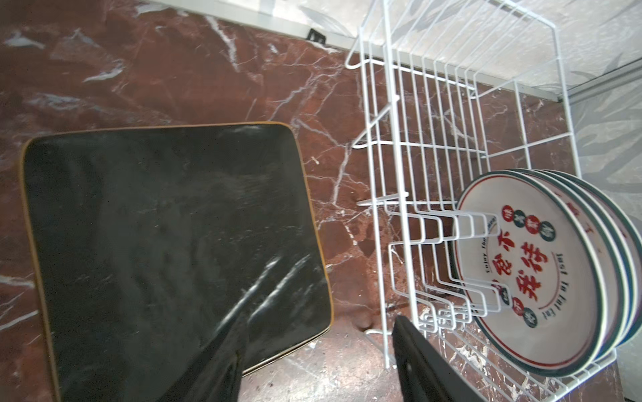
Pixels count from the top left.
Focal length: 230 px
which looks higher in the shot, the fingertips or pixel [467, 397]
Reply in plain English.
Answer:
In the shot, the fingertips appear higher than pixel [467, 397].
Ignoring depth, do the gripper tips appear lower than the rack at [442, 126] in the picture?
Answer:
Yes.
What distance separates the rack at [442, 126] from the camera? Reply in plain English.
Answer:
It's about 394 millimetres away.
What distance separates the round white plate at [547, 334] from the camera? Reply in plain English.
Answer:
It's about 222 millimetres away.
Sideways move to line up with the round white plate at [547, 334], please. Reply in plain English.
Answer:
Around 226 millimetres to the right.
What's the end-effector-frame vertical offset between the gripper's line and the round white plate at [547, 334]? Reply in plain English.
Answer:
122 millimetres down.
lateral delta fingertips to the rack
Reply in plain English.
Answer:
219 millimetres to the right, approximately.
